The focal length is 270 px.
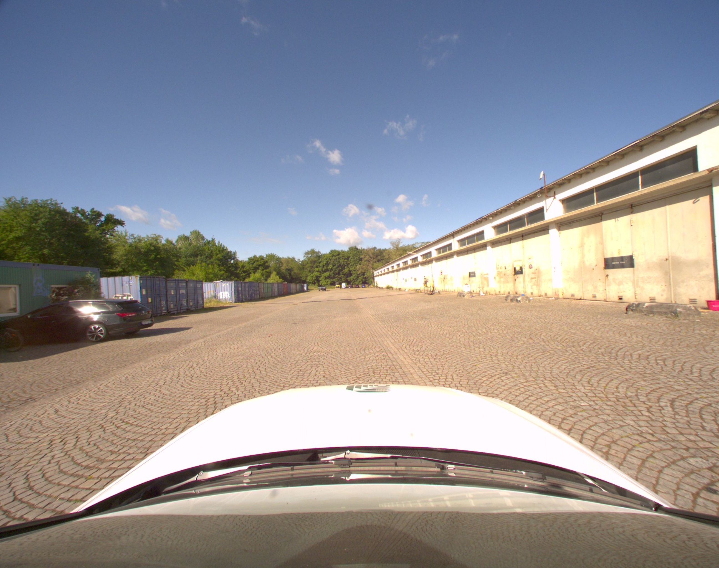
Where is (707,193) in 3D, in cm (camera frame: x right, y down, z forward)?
(1004, -257, 789)

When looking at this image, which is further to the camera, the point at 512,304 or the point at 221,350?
the point at 512,304

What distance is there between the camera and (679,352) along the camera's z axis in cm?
445

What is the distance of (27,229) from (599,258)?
49536 millimetres

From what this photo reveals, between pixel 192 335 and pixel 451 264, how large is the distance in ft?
75.1

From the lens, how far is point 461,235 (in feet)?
77.7

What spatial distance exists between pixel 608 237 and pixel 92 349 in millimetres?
18359

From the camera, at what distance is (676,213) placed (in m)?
8.59

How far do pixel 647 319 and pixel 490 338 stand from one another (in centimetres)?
454

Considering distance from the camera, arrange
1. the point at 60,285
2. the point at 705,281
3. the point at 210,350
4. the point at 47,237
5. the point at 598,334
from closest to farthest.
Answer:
the point at 598,334, the point at 210,350, the point at 705,281, the point at 60,285, the point at 47,237

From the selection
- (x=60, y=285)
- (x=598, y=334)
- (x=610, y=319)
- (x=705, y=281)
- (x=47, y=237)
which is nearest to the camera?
(x=598, y=334)

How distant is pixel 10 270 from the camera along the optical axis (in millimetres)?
10144

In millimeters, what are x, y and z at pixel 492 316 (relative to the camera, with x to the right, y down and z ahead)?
(4542, 1205, 9521)

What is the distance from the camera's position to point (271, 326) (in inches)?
418

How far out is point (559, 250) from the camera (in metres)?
13.3

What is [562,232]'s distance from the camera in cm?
1310

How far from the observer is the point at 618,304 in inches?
405

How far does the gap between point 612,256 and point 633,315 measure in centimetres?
419

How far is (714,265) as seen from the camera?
7.74m

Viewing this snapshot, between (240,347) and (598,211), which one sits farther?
(598,211)

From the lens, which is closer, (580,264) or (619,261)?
(619,261)

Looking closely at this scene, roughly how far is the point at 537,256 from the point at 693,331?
32.5 feet

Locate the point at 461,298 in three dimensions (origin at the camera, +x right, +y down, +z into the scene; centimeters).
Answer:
(671, 106, 1868)
